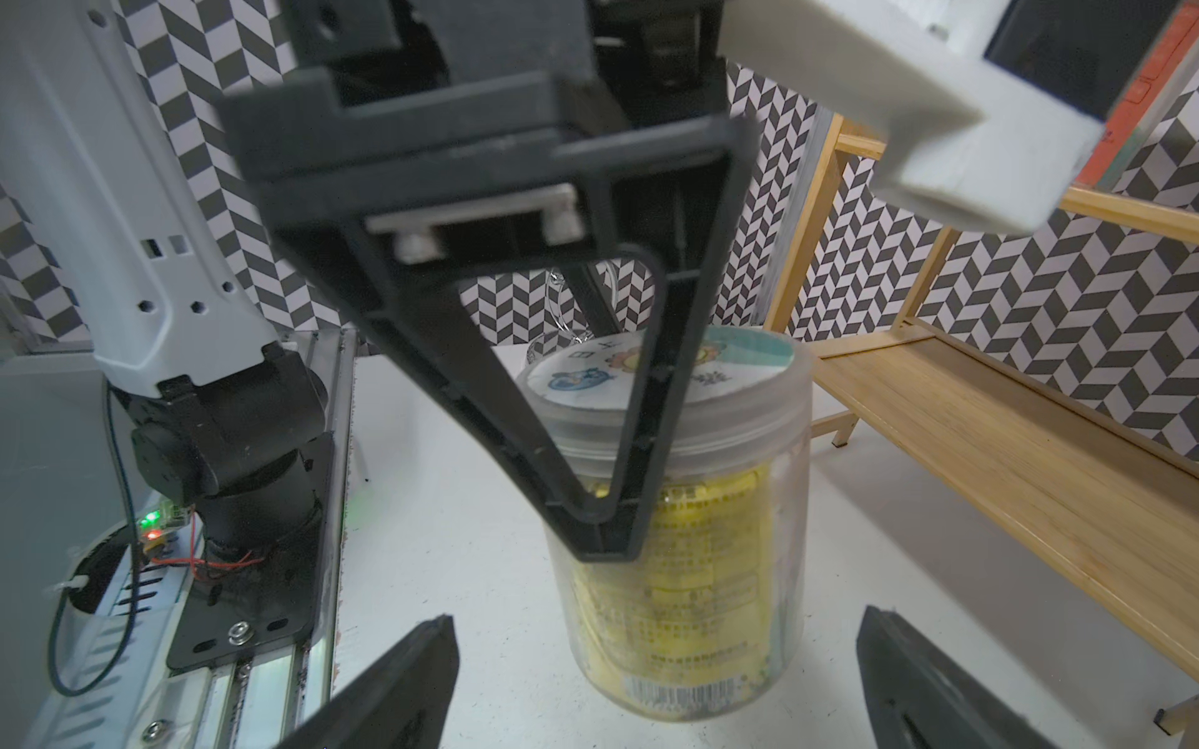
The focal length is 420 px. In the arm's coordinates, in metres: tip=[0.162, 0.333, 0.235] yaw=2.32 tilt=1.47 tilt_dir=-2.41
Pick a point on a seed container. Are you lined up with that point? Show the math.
Seed container: at (700, 583)
Spot straight below the gripper: (635, 632)
Offset right in the image ≈ 0.013 m
Offset up in the image ≈ 0.007 m
Image right, in the arm's axes = (cos(yaw), sin(yaw)) = (cos(2.32), sin(2.32)) = (-0.681, 0.732)
Image up, in the arm's axes = (-sin(yaw), cos(yaw)) = (-0.732, -0.681)
Move = offset right × image right + offset up × image up = 0.013 × (-0.681, 0.732) + 0.007 × (-0.732, -0.681) = (-0.014, 0.005) m
New position = tip + move = (0.162, 0.333) + (-0.014, 0.005) = (0.148, 0.338) m
Distance to move = √((-0.014)² + 0.005²) = 0.015 m
Lined up (within 0.02 m)? 0.015 < 0.02, so yes
